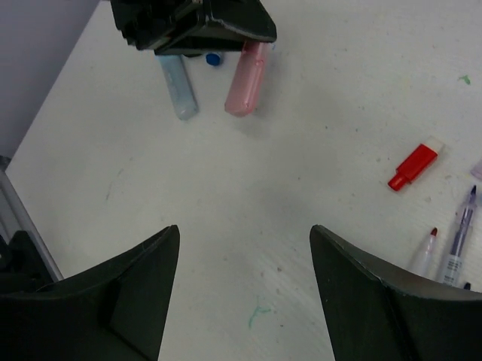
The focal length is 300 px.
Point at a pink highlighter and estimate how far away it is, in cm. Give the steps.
Pixel: (243, 94)
Edges: (236, 115), (260, 43)
Size in pixels = sqrt((260 - 236)^2 + (115 - 43)^2) = 76 px
Actual size: about 5.9 cm
Distance = focal length * actual size / size in pixels = 300 * 5.9 / 76 = 23.3 cm
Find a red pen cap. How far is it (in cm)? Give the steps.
Pixel: (422, 157)
Edges: (391, 188), (439, 140)
Size in pixels = sqrt((439 - 391)^2 + (188 - 140)^2) = 68 px
Actual size: about 4.5 cm
Distance = focal length * actual size / size in pixels = 300 * 4.5 / 68 = 19.9 cm
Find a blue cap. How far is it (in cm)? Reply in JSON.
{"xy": [213, 58], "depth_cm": 30.3}
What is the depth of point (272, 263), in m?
0.24
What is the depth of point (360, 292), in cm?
8.4
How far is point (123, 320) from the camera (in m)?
0.08
